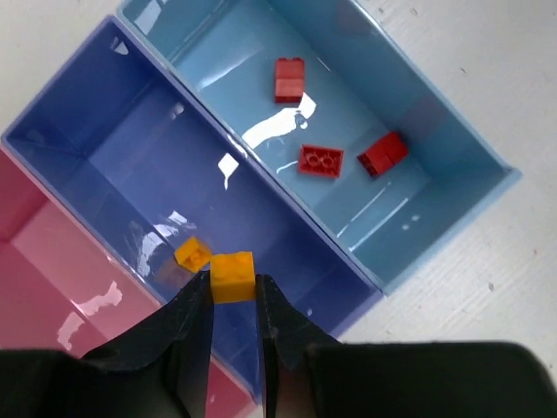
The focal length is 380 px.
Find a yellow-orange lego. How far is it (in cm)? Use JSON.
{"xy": [233, 283], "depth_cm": 13.3}
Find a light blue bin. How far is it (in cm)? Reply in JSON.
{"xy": [389, 221], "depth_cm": 22.5}
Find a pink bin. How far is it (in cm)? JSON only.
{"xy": [18, 267], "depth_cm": 23.1}
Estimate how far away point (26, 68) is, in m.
0.233
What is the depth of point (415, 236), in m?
0.179
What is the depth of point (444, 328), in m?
0.236
